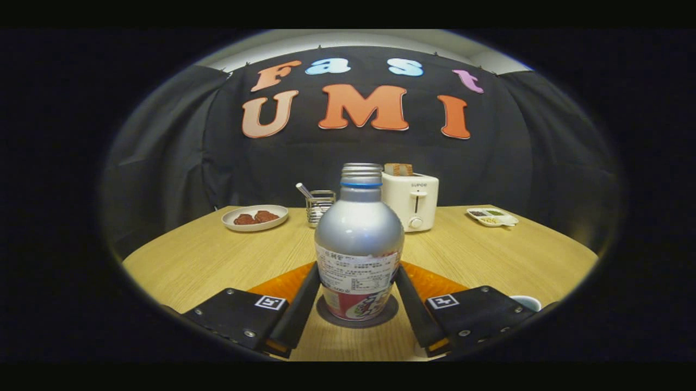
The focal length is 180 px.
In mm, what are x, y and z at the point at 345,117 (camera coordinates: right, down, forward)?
(-33, -417, 675)

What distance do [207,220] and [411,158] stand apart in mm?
858

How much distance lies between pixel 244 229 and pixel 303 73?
0.824m

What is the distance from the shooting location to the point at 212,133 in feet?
2.274

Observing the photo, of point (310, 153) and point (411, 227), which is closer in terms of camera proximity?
point (411, 227)

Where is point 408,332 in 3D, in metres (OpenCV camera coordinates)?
(0.060, 0.160, 0.135)

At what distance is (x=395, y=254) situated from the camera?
110 mm

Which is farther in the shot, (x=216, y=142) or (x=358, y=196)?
(x=216, y=142)

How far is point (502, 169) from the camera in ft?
2.232

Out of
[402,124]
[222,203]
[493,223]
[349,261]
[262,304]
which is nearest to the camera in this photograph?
[262,304]

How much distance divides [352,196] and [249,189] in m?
0.880

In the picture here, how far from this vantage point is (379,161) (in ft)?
2.391

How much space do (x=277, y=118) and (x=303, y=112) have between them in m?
0.131

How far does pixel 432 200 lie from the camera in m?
0.409

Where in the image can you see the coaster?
(356, 320)

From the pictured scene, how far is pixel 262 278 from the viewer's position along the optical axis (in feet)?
0.794

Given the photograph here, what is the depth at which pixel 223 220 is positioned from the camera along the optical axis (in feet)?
1.381

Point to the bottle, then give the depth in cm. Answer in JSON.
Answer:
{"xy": [359, 245], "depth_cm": 9.9}

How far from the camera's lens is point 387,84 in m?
0.614
